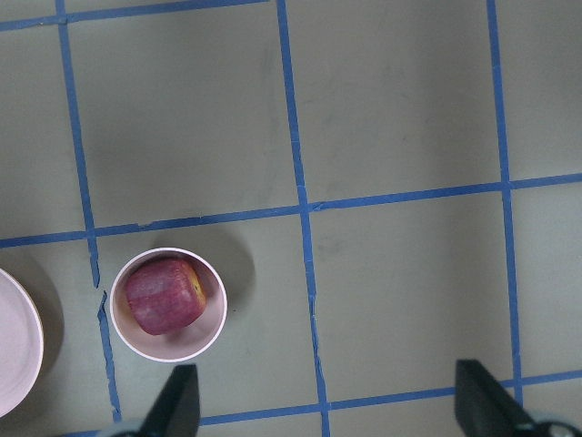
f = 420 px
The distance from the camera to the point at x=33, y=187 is 46.9 centimetres.
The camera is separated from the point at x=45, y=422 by 49.5 centimetres.
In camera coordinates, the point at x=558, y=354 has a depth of 50.6 centimetres.
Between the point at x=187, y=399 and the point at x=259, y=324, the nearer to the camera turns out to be the point at x=187, y=399.
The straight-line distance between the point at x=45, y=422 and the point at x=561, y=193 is 66.1 centimetres.
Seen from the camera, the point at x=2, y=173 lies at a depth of 46.7 centimetres.
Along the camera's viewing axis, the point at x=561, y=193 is 48.8 centimetres out.
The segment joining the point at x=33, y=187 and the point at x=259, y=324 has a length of 29.7 centimetres.
